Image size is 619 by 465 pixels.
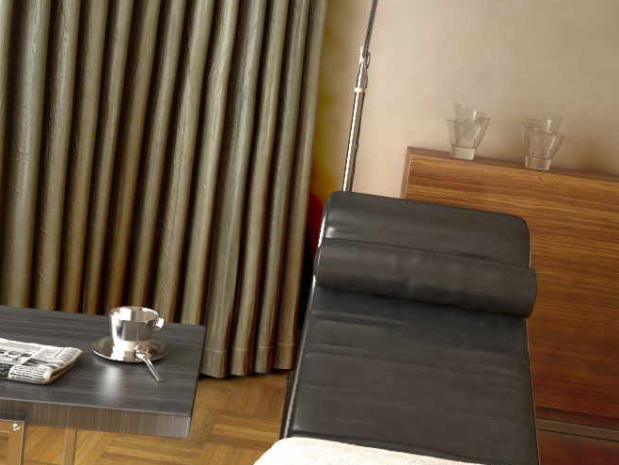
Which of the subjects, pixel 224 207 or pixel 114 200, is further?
pixel 224 207

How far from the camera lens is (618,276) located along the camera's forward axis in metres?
2.82

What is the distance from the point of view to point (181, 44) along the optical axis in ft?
8.97

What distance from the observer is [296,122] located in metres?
2.97

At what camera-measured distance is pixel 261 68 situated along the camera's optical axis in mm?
2880

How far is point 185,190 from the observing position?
9.19 feet

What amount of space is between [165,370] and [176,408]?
180mm

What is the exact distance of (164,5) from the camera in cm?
263

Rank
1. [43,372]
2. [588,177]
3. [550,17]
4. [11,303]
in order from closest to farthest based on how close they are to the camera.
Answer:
[43,372] < [11,303] < [588,177] < [550,17]

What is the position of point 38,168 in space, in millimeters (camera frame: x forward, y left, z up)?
(2385, 773, 185)

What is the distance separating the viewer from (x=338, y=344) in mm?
2064

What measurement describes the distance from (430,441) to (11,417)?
0.91 metres

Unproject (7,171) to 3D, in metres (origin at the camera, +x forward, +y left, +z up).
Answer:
(2.37, 0.86, 0.17)

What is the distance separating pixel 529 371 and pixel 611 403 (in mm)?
1019

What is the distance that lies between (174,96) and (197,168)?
0.26 meters

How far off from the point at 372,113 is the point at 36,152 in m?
1.36

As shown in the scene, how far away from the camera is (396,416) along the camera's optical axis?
192cm

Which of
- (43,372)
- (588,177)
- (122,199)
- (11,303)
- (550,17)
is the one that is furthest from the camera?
(550,17)

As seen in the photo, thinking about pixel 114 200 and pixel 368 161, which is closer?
pixel 114 200

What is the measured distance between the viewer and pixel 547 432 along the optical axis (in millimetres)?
2928

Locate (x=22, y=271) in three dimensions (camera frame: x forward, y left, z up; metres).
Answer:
(2.41, 0.82, -0.11)

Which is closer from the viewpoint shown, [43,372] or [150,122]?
[43,372]

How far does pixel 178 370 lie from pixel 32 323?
0.38 meters
